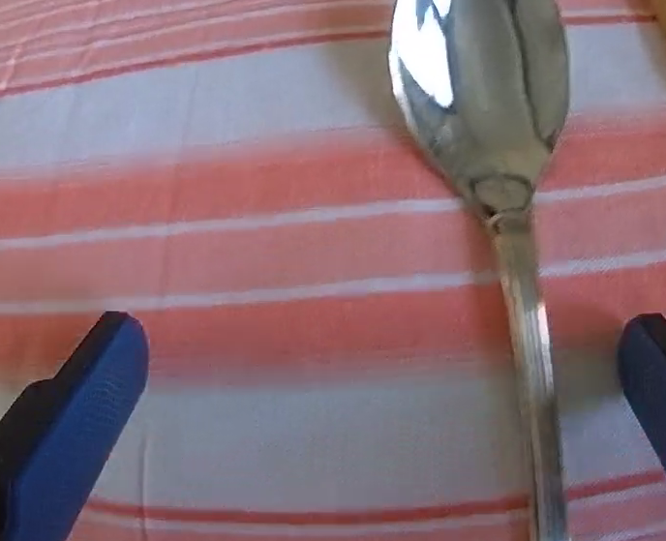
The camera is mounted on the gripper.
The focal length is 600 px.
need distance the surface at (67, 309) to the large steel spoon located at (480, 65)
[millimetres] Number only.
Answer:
109
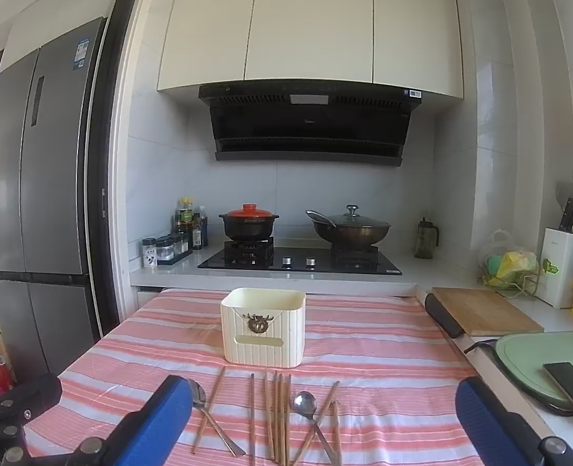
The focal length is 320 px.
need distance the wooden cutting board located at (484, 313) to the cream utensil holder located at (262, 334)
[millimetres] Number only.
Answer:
545
